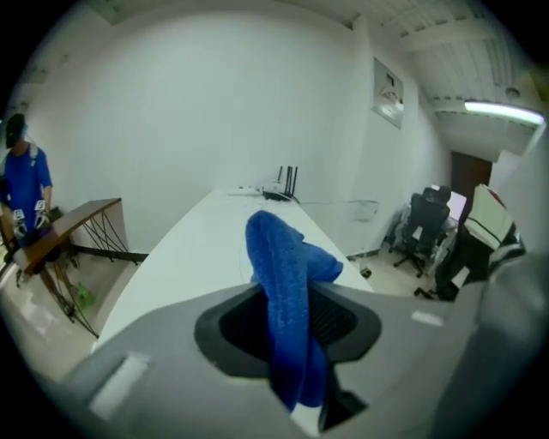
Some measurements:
> Measure how far the surface at (220, 150) and the bunched blue cloth located at (287, 284) are from each other. In centimetres, please. Roughly is fine. Return JSON.
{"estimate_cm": 97}
> How distant is the surface at (185, 127) from the surface at (307, 99)? In centimetres, please. Roughly is fine. Return JSON.
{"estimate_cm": 90}
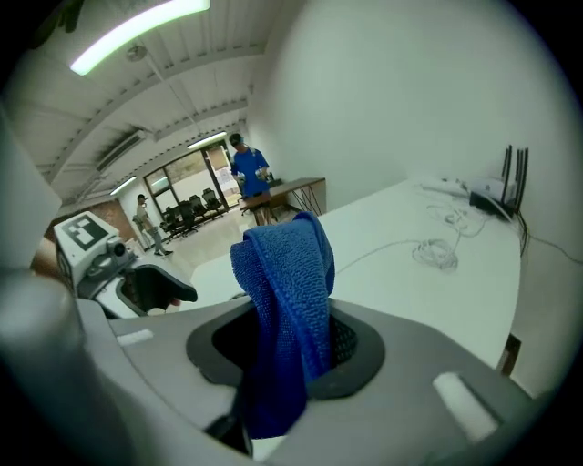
> Measure how far the cloth located at (289, 310) and the surface at (371, 128) are from each other. In centimetres, please. Roughly is fine. Return JSON.
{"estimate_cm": 105}
> How distant is the surface at (254, 117) from the surface at (196, 140)? In centimetres, please. Roughly is fine. Return JSON.
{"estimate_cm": 235}
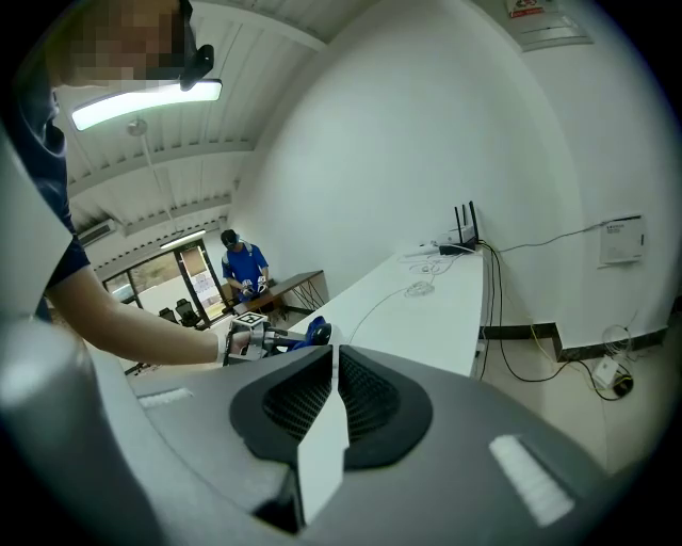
> Measure how far the surface at (325, 194) and the surface at (305, 121) are from each other. In centimetres, please. Roughly is fine. Return JSON.
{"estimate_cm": 74}
> How distant is the surface at (406, 243) from the surface at (336, 138)? In centimetres, please. Roughly is fine. Return JSON.
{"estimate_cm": 97}
